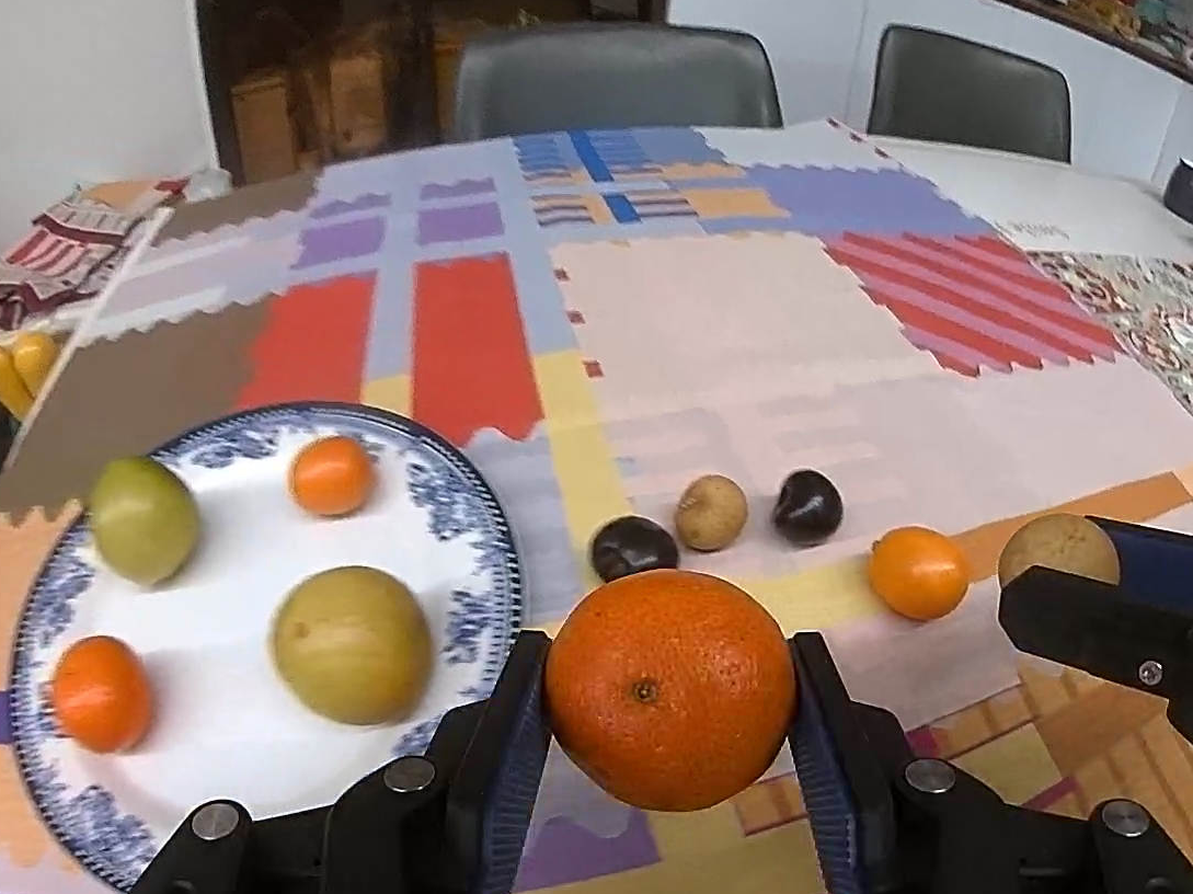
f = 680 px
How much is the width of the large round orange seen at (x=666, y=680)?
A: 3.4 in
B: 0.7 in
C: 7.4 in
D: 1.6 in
D
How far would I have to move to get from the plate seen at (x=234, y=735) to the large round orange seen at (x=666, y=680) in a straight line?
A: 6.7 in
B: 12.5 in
A
